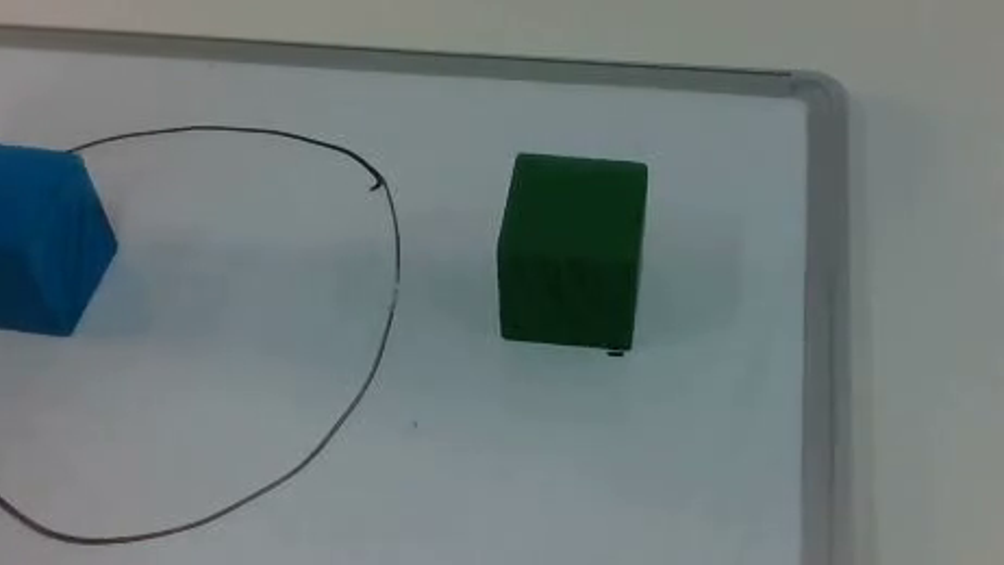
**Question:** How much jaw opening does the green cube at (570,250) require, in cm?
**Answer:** Approximately 5.0 cm.

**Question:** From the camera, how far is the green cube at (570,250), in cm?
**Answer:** Approximately 45.0 cm.

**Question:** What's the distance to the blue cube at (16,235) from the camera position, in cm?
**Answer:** Approximately 45.5 cm.

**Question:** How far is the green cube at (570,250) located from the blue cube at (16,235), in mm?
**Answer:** Approximately 189 mm.

